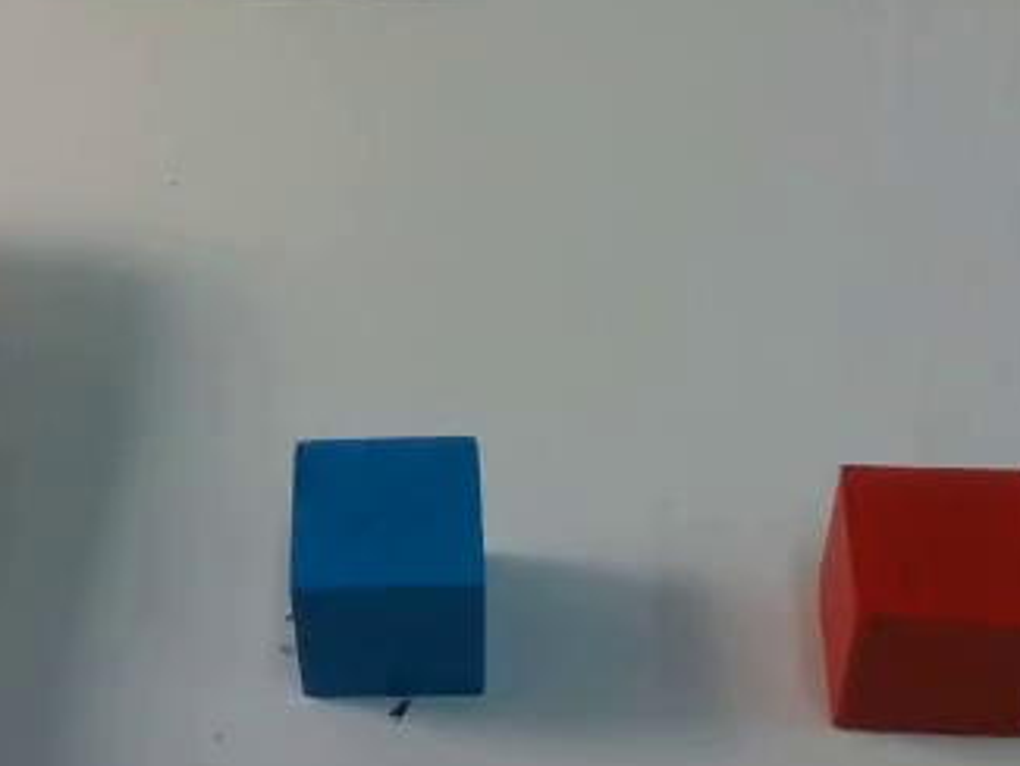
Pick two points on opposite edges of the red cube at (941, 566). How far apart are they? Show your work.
True span ≈ 6.7 cm
Endpoints: (938, 732), (944, 468)
Apparent span = √((944 - 938)² + (732 - 468)²) = 264 px
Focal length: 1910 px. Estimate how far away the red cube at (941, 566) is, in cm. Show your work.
Depth = focal length × true span / apparent span = 1910 × 6.7 / 264 = 48.5 cm
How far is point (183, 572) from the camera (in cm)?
53.9
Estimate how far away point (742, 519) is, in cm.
54.2
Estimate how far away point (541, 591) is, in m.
0.528
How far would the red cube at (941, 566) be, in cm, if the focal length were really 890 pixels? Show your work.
Depth = focal length × true span / apparent span = 890 × 6.7 / 264 = 22.6 cm
